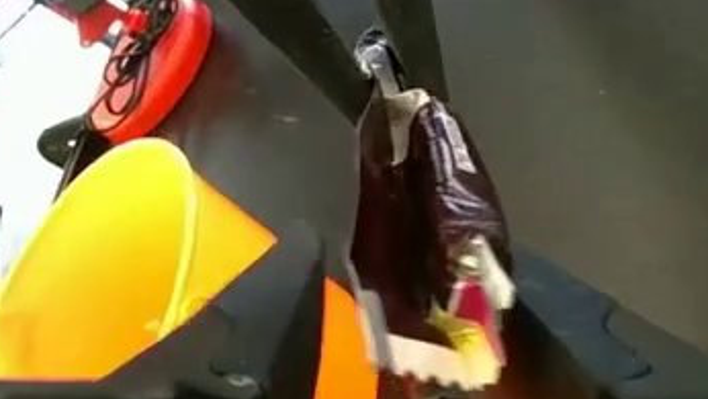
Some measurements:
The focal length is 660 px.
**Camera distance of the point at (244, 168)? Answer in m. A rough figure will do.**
0.42m

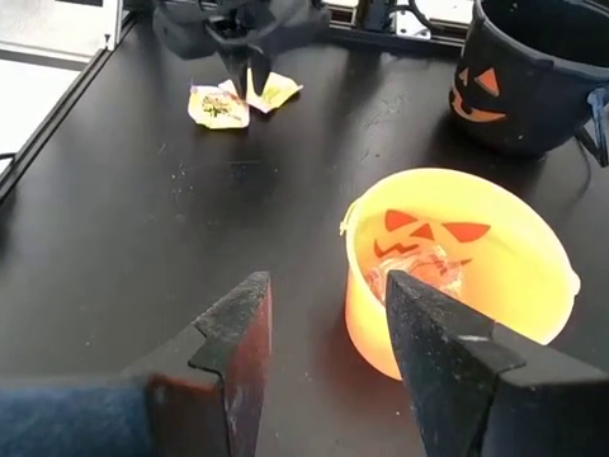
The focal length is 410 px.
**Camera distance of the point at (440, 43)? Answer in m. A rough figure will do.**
0.60m

